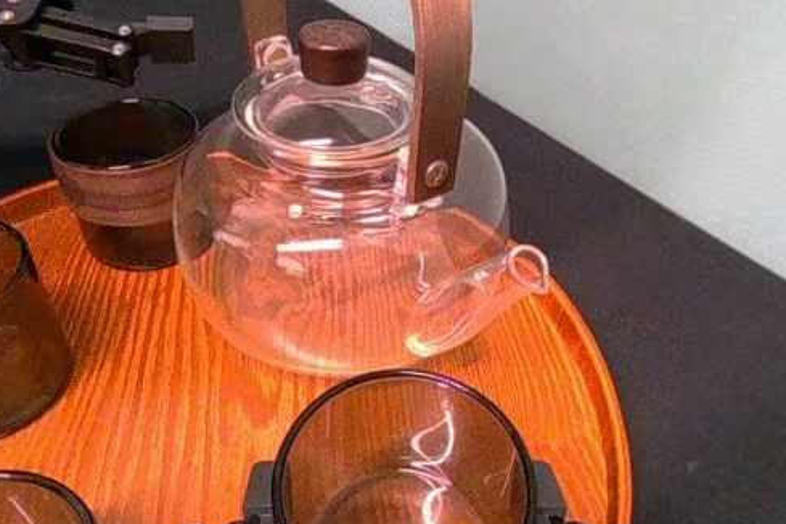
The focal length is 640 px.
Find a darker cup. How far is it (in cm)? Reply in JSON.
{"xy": [127, 198], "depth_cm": 28.3}
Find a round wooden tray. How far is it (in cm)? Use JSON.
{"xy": [163, 420], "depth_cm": 24.8}
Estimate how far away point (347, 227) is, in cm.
22.3
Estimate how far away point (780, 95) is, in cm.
29.6
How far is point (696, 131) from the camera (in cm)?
33.9
